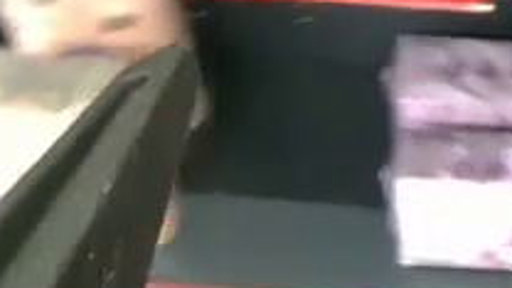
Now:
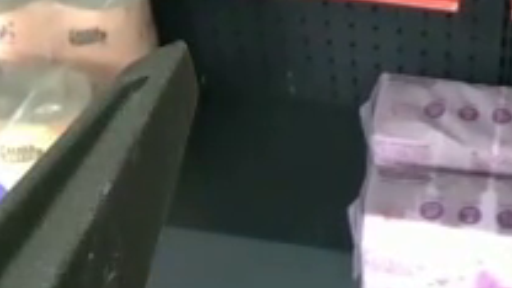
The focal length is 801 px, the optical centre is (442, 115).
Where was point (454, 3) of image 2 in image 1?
[476, 4]
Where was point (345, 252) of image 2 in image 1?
[379, 210]
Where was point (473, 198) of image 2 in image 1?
[500, 154]
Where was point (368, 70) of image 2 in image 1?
[387, 30]
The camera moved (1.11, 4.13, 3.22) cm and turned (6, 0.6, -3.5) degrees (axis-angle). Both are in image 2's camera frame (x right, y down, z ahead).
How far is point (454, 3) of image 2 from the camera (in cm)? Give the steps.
Match in image 1: (476, 4)
Lens distortion: small
Without the rotation = (476, 4) rotated by (-6, -0.6, 3.5) degrees = (471, 91)
Shift in y = 91 - 3 = 88 px
Pixels from centre = 91 - 115 = -24 px
Depth = (focal length * move down - pixels from centre * move ahead) / shift = (801 * 4.13 - (-24) * 3.22) / 88 = (3308.13 - (-77.28)) / 88 = 3385.41 / 88 = 38.5 cm
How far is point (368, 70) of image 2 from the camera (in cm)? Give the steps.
Match in image 1: (387, 30)
Lens distortion: small
Without the rotation = (387, 30) rotated by (-6, -0.6, 3.5) degrees = (382, 111)
Shift in y = 111 - 70 = 41 px
Pixels from centre = 111 - 115 = -4 px
Depth = (focal length * move down - pixels from centre * move ahead) / shift = (801 * 4.13 - (-4) * 3.22) / 41 = (3308.13 - (-12.88)) / 41 = 3321.01 / 41 = 81.0 cm
